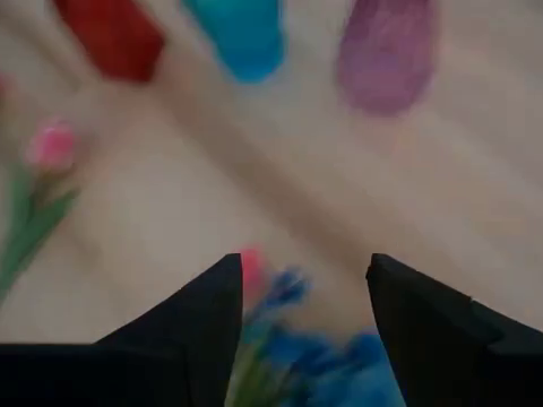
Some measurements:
> Should a person facing the camera turn left to look at the red vase located at (117,33)?
(a) no
(b) yes
(a)
> Sorting detections by x ascending, would the red vase located at (117,33) come before or after an object sitting exactly at the image centre?
(a) before
(b) after
(a)
